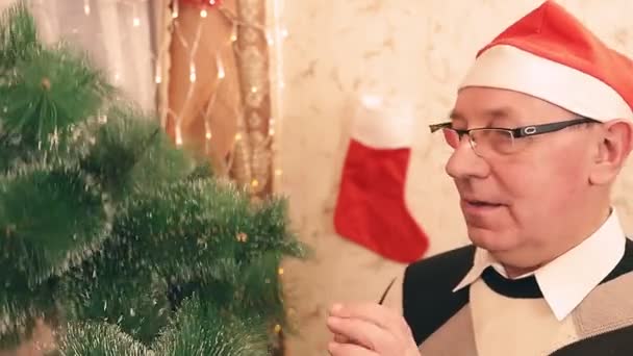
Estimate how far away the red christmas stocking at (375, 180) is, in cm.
166.5
